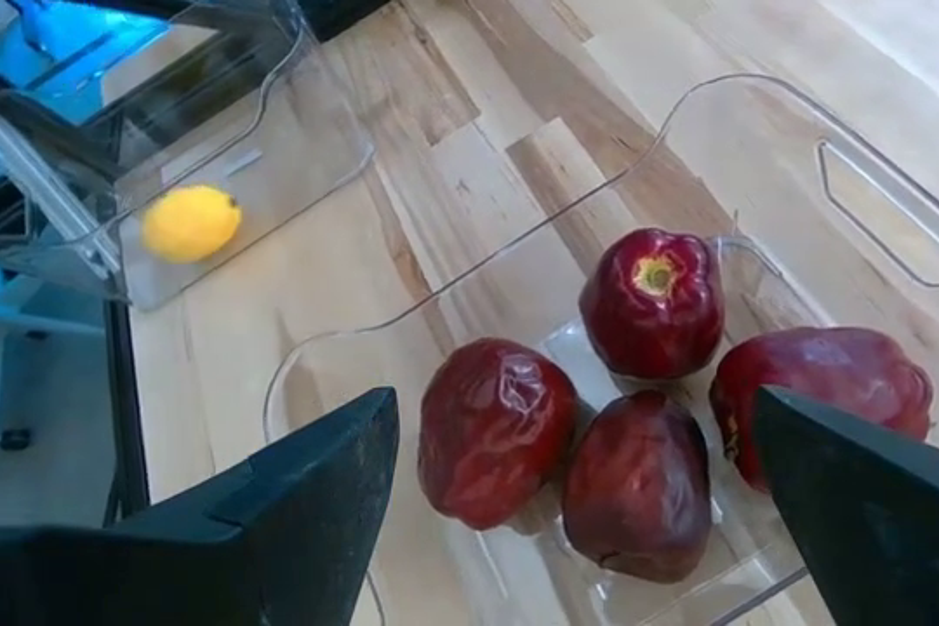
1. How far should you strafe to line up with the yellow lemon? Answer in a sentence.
That's 25.5 cm to the left.
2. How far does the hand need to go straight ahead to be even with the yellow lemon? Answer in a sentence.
It's 30.4 cm.
